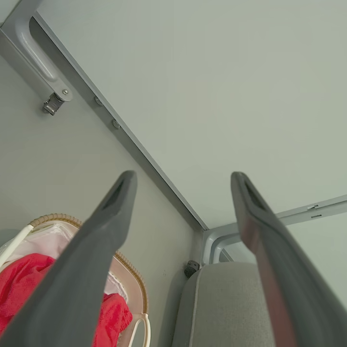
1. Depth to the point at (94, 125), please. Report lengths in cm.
74.1
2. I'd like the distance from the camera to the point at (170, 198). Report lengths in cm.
97.0
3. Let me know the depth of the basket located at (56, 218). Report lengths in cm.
38.3
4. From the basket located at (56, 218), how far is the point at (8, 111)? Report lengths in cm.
31.8
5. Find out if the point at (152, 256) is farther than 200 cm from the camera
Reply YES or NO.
NO
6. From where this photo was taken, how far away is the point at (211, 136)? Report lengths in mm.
711
